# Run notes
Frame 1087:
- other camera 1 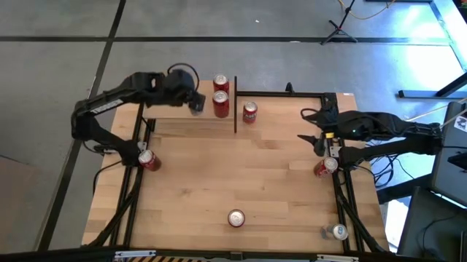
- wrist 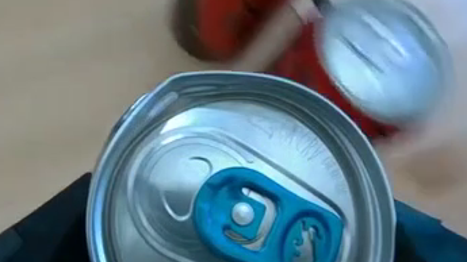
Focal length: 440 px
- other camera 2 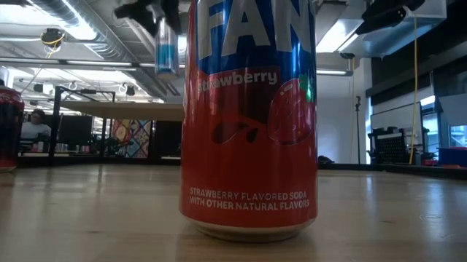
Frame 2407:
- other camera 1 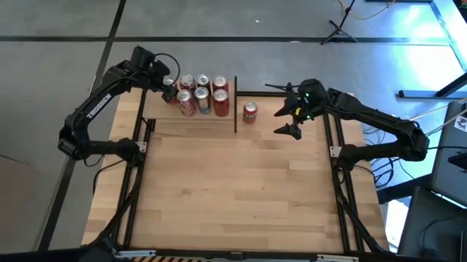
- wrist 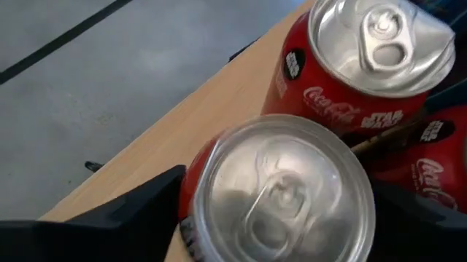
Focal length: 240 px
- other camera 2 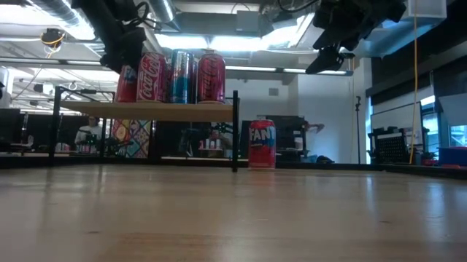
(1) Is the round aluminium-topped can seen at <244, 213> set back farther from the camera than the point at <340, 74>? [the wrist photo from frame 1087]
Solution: no
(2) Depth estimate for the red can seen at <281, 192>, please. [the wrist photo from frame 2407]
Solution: 6.9 cm.
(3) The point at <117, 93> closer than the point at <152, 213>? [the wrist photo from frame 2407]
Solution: no
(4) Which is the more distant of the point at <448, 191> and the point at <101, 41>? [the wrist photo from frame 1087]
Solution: The point at <448, 191> is farther.
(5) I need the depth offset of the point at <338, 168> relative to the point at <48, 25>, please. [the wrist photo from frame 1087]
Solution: -17.9 cm.
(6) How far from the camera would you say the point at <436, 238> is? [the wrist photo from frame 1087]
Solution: Estimated at 7.5 cm.
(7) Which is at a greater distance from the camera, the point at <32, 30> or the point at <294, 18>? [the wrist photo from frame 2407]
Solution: The point at <32, 30> is deeper.
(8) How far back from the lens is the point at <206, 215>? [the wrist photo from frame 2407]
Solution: 6.7 cm from the camera.
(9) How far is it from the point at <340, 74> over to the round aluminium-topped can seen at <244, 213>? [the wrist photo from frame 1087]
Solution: Just about 10.7 cm.
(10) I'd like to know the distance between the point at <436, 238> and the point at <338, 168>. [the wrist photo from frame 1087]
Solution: I'd say 1.8 cm.
